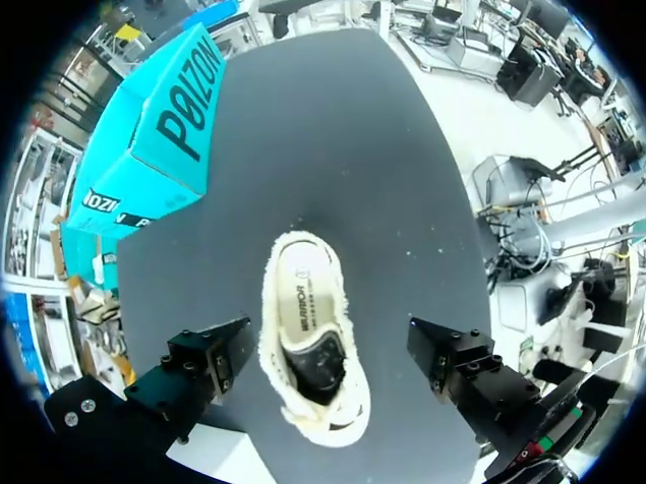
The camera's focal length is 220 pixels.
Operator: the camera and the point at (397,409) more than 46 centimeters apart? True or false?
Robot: false
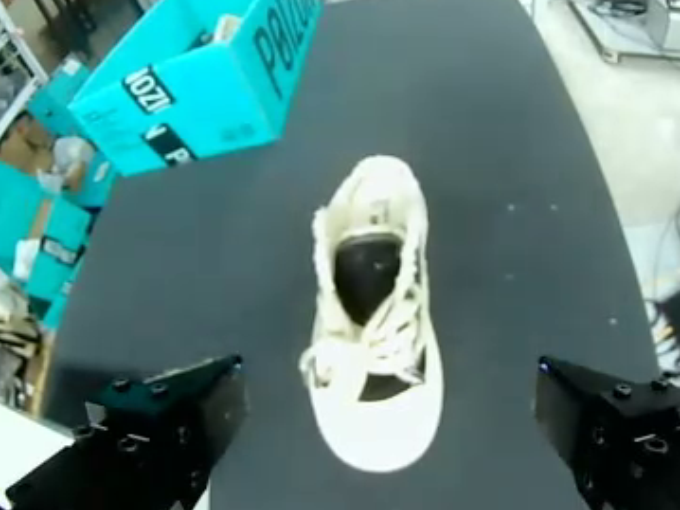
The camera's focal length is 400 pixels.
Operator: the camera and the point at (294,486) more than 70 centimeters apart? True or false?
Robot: false
